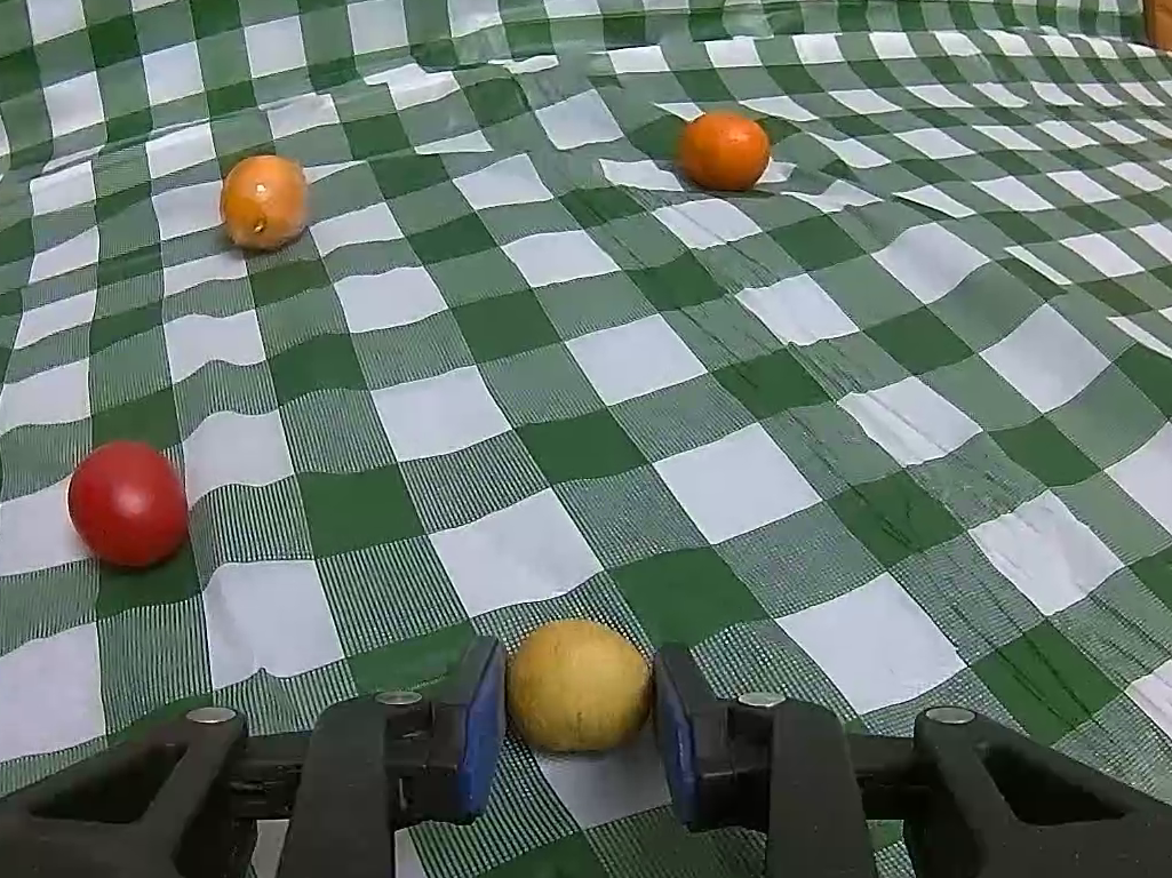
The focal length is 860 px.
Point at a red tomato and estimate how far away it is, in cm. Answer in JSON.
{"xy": [126, 502], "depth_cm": 18.2}
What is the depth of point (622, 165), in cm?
34.9
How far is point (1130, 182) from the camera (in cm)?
38.7
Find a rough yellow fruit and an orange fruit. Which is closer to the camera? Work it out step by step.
Rough yellow fruit: pixel (576, 683), depth: about 13.4 cm
Orange fruit: pixel (723, 151), depth: about 33.2 cm
Depths: 13.4 < 33.2
Answer: rough yellow fruit
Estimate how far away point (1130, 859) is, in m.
0.06
